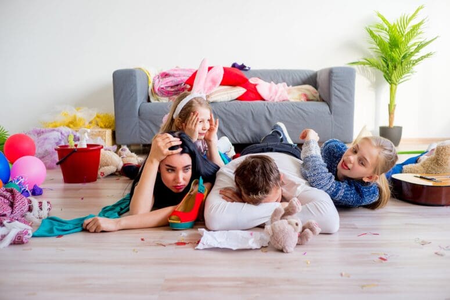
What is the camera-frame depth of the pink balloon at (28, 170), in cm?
186.1
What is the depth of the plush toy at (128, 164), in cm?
242.8
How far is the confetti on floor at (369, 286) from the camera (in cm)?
90.4
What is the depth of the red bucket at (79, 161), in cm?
208.0
